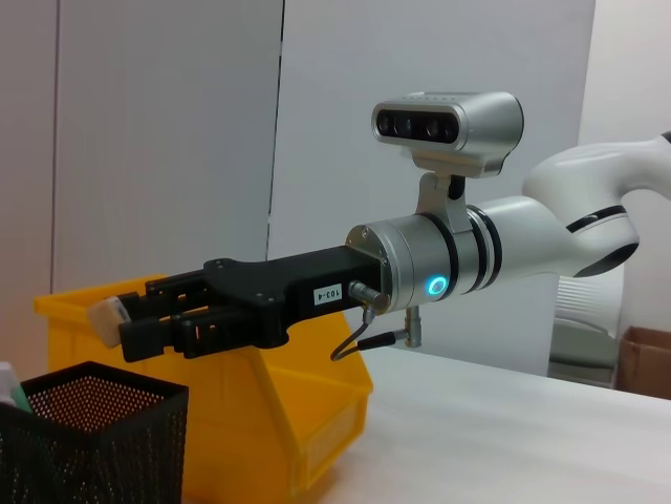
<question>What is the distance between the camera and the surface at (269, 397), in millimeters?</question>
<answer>391 millimeters</answer>
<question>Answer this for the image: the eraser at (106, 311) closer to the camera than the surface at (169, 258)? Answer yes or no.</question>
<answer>yes</answer>
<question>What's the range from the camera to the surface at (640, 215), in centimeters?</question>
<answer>279.3 centimeters</answer>
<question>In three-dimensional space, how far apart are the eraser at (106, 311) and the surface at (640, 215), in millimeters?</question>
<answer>2861 millimeters</answer>
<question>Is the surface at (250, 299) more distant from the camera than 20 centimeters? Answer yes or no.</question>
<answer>yes</answer>
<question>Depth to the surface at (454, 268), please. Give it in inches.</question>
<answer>15.8 inches</answer>
